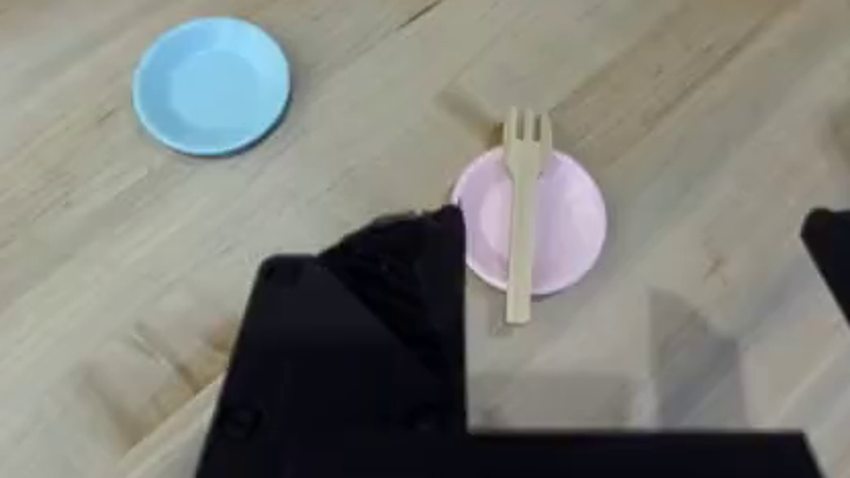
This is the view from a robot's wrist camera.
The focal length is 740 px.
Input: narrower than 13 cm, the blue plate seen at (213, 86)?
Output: yes
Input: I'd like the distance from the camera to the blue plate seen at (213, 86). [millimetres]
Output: 393
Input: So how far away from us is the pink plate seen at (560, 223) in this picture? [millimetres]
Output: 378
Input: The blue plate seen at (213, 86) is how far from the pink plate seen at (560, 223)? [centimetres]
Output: 19.6
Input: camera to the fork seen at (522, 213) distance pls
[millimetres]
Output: 374
